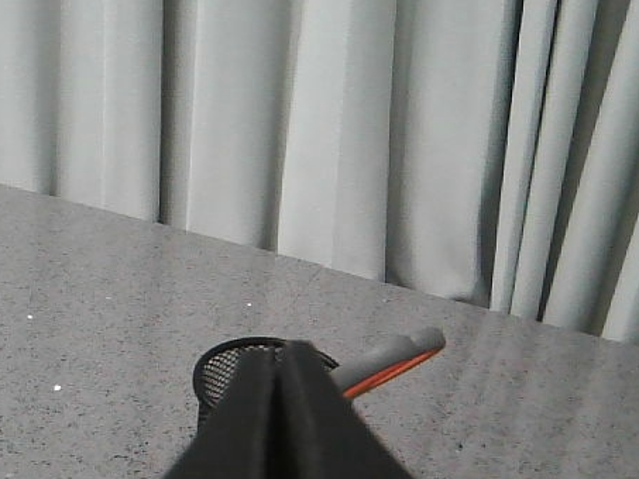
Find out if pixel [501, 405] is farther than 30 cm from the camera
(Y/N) Y.
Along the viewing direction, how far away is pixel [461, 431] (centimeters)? About 53.5 cm.
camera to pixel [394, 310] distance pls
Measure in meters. About 0.707 m.
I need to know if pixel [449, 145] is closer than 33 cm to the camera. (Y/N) N.
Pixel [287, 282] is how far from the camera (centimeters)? About 72.9 cm.
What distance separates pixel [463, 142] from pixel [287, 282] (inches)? About 9.4 in.
